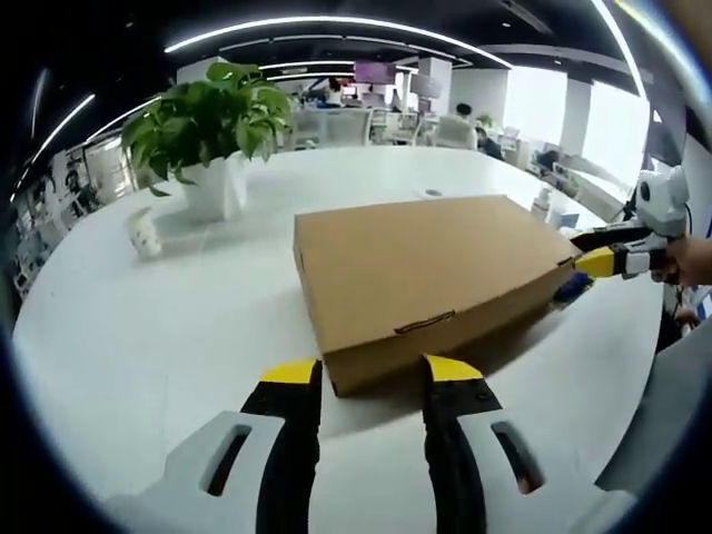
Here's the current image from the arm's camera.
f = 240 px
When the potted green plant at (x=211, y=134) and the brown cardboard shoe box at (x=423, y=277) are compared by distance to the camera, the closer is the brown cardboard shoe box.
The spot at (x=180, y=154) has a depth from the camera of 27.3 centimeters.
The distance from the camera to the spot at (x=534, y=160) is 349.3 centimeters.
The camera sees the spot at (x=377, y=73) at a depth of 257.1 centimeters.
The spot at (x=318, y=139) and the spot at (x=200, y=397) differ in depth, and the closer of them is the spot at (x=200, y=397).
Straight-line distance, the potted green plant at (x=211, y=134) to the brown cardboard shoe box at (x=423, y=277): 38.8 centimeters.
The spot at (x=198, y=261) and the spot at (x=206, y=343) differ in depth, and the closer of them is the spot at (x=206, y=343).
